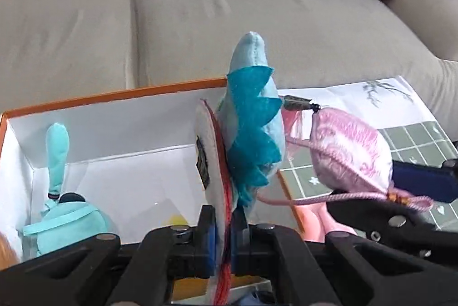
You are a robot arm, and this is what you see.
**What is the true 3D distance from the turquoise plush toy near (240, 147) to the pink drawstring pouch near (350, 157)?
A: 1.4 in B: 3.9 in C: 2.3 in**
C

